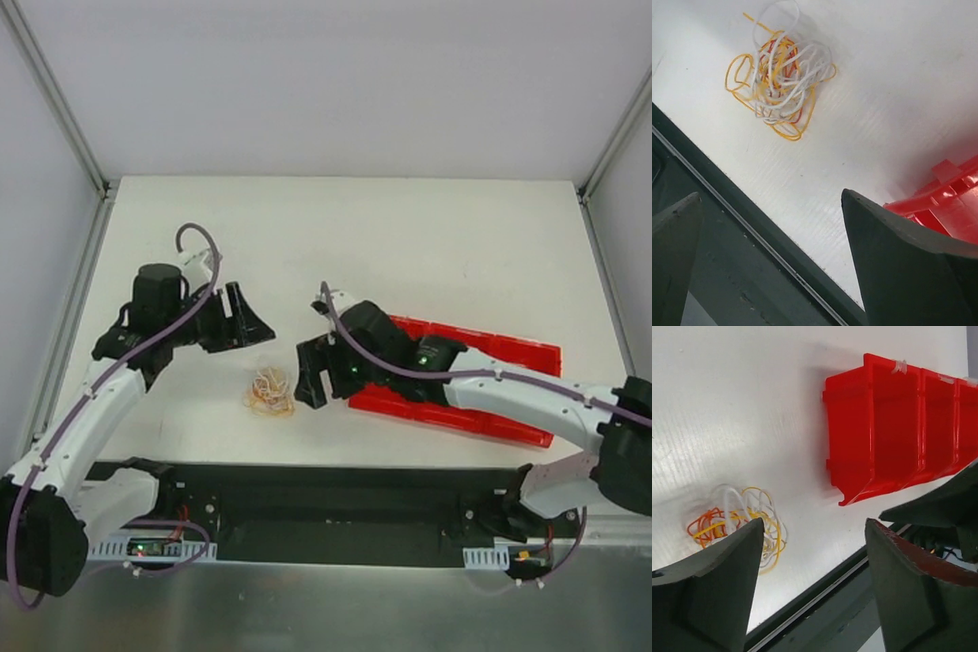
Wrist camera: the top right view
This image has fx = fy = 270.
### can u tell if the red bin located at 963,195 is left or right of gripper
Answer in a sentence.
To reach the red bin located at 963,195, the hand has to go right.

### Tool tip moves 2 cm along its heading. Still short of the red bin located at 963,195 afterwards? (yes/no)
No.

